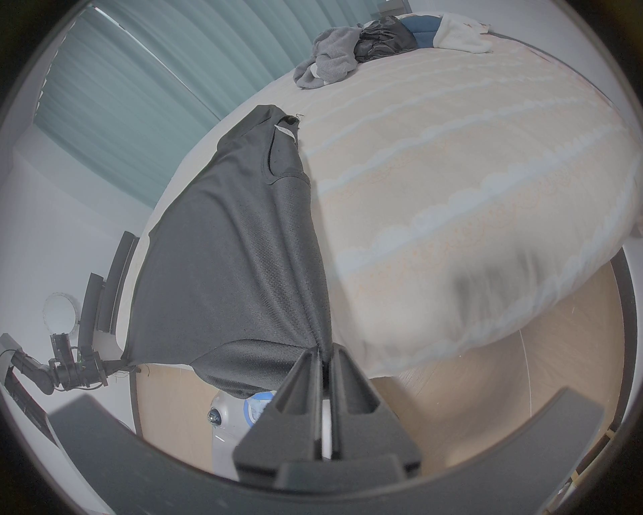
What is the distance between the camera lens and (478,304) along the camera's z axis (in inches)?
2.94

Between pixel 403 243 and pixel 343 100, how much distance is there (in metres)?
0.26

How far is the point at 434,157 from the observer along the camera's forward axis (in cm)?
11.0

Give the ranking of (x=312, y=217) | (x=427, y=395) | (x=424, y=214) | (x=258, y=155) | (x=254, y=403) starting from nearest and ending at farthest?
(x=424, y=214) → (x=312, y=217) → (x=258, y=155) → (x=254, y=403) → (x=427, y=395)

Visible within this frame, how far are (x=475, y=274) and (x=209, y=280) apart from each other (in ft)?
0.75

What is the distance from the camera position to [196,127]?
1.15 meters

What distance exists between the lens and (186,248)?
22.2cm

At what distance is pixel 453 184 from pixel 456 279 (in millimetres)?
65

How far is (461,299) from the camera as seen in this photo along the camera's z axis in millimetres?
79

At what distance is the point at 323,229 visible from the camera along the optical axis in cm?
13.2

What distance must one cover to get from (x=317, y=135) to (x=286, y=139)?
40mm

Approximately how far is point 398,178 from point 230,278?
0.17m

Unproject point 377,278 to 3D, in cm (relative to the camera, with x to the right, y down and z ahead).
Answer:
(3.4, 1.2, 10.1)

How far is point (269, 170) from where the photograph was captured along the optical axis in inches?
7.10

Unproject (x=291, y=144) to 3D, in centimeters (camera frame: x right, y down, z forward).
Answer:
(-3.6, -13.6, 18.6)

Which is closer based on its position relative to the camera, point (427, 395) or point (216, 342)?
point (216, 342)

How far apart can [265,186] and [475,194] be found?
186 millimetres

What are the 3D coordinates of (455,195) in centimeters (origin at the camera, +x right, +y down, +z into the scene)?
(8.8, -4.1, 9.3)

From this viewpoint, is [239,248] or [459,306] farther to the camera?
[239,248]

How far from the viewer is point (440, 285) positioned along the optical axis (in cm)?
8.5

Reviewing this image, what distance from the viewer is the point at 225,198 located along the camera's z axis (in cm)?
21.1

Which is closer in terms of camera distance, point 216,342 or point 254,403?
point 216,342

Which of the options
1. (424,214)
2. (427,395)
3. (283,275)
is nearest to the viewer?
(424,214)
